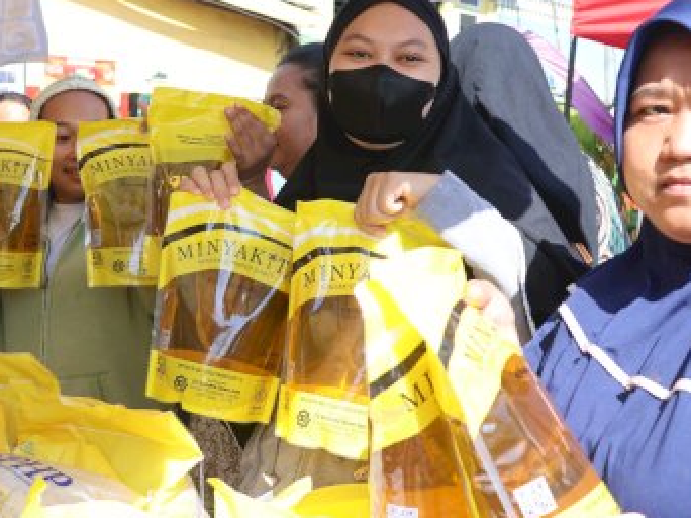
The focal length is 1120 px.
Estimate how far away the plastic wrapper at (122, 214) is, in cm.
239.8
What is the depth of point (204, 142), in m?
2.246
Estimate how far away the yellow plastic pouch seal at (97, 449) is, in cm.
191.0
